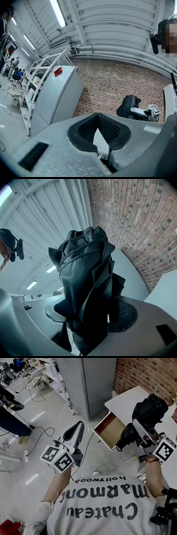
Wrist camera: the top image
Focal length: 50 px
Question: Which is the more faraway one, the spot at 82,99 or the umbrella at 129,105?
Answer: the spot at 82,99

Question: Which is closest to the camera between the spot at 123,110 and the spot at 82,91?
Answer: the spot at 123,110

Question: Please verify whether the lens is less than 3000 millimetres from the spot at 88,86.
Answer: yes

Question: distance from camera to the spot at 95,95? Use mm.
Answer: 1114 millimetres

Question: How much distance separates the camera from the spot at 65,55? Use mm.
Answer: 1115 millimetres

